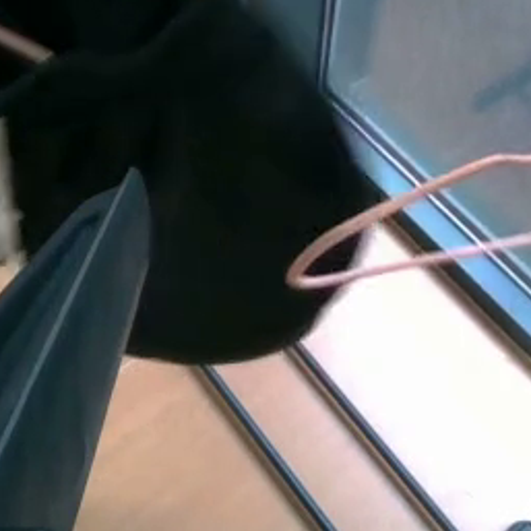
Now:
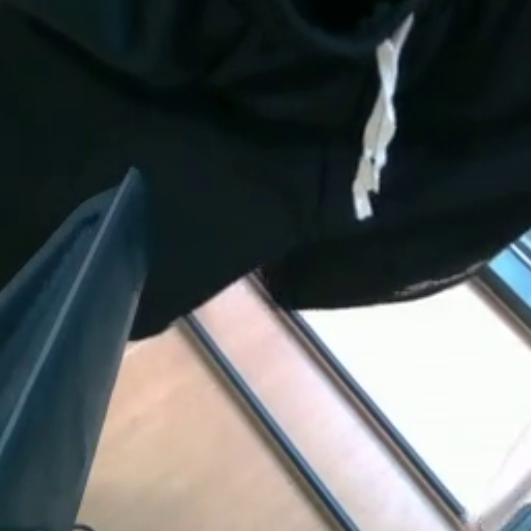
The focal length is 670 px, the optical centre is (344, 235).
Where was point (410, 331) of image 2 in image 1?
[402, 348]
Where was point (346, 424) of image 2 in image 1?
[338, 441]
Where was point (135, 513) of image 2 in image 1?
[125, 530]
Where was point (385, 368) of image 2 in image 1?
[377, 385]
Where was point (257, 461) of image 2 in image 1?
[248, 478]
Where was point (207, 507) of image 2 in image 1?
[198, 524]
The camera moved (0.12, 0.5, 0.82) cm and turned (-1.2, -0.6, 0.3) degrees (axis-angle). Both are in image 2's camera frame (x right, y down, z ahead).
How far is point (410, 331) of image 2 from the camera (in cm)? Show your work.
In image 1: (402, 348)
Lens distortion: small
Corrected for the turn = (402, 348) rotated by (1.2, 0.6, -0.3) degrees = (409, 333)
Parallax in y = 333 - 331 = 2 px, too small to triangulate
Estimated depth ≈ 124.6 cm
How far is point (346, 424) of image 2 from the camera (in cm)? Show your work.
In image 1: (338, 441)
Lens distortion: small
Corrected for the turn = (338, 441) rotated by (1.2, 0.6, -0.3) degrees = (346, 426)
Parallax in y = 426 - 424 = 2 px, too small to triangulate
Estimated depth ≈ 116.1 cm
